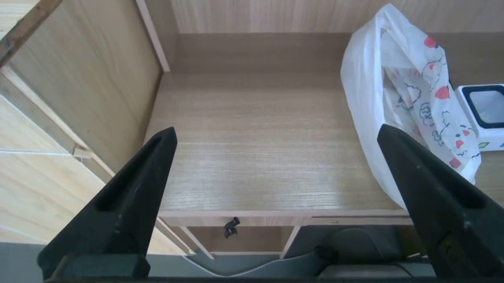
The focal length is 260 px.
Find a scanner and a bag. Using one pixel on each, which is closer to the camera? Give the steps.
Scanner: at (489, 110), depth ≈ 45.5 cm
Bag: at (402, 102), depth ≈ 52.9 cm
Depths: 45.5 < 52.9
Closer to the camera: scanner
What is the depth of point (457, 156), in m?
0.361
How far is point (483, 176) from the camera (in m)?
0.457
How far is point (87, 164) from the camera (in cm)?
37.6
